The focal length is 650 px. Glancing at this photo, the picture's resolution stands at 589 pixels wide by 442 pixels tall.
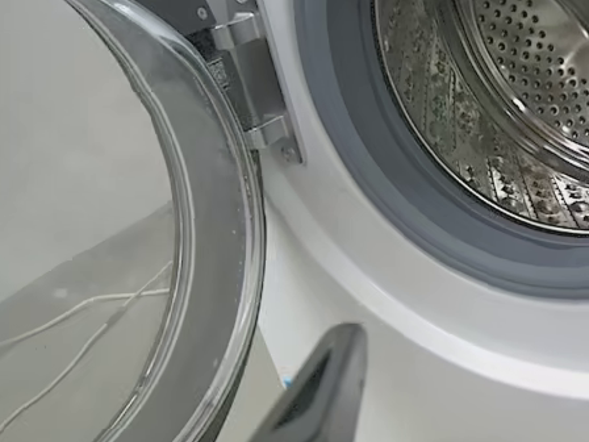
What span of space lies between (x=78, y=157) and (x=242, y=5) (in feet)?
0.520

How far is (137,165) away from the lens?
48.5cm

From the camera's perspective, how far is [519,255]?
1.557 ft

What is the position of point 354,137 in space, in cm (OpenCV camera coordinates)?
(4.6, -6.3, 51.2)

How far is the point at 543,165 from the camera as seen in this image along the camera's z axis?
776 mm

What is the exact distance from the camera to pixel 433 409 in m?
0.582

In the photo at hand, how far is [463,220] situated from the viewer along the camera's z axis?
519 millimetres

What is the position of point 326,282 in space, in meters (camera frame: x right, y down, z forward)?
(0.027, 0.053, 0.588)

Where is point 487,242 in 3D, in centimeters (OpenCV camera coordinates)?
(14.7, 1.4, 49.6)

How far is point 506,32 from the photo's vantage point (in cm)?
77.6

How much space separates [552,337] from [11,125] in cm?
38.1

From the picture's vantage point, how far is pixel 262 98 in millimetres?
534

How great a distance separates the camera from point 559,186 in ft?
2.438

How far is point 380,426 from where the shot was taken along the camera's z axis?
65.1 centimetres

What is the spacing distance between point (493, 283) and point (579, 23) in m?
0.392

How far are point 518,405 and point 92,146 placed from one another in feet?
1.193
